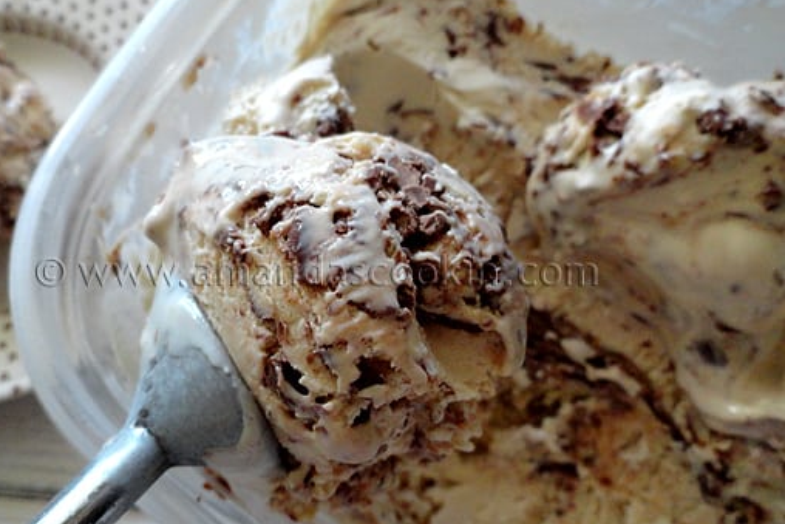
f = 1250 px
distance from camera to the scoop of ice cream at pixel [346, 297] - 7.0 inches
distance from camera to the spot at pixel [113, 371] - 9.2 inches
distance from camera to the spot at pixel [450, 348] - 7.6 inches
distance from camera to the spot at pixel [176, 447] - 7.7 inches
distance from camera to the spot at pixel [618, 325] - 9.3 inches
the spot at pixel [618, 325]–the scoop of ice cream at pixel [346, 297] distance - 3.1 inches
